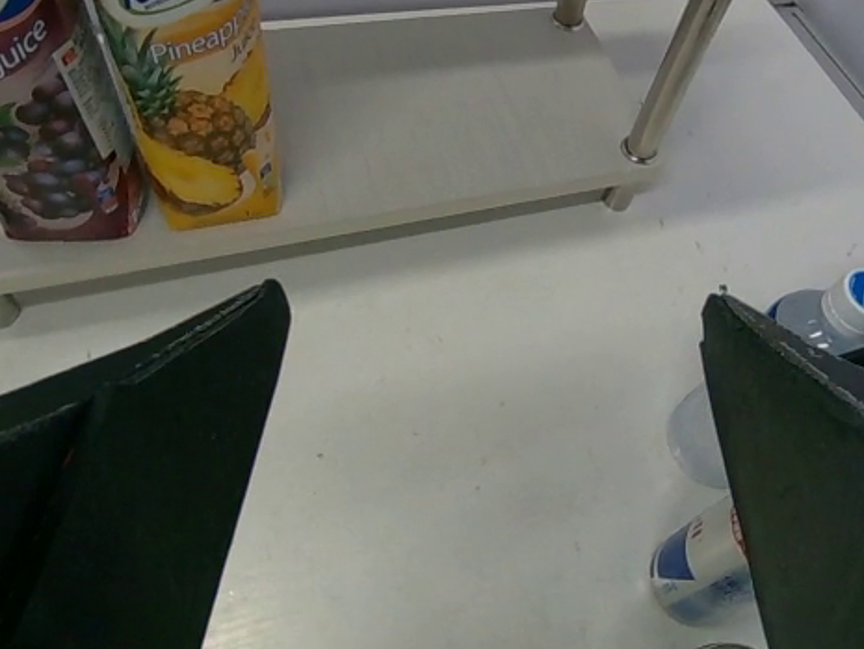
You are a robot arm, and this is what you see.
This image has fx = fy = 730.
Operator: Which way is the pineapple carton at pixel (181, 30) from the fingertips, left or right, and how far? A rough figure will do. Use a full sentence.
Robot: The left/right gap between the gripper fingers and the pineapple carton at pixel (181, 30) measures 6 inches left.
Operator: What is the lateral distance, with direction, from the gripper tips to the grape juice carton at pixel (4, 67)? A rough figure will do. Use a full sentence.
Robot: To line the gripper up with the grape juice carton at pixel (4, 67), it needs to move 9 inches left.
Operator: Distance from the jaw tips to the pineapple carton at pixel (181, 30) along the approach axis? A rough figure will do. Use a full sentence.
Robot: The axial distance from the jaws to the pineapple carton at pixel (181, 30) is 8 inches.
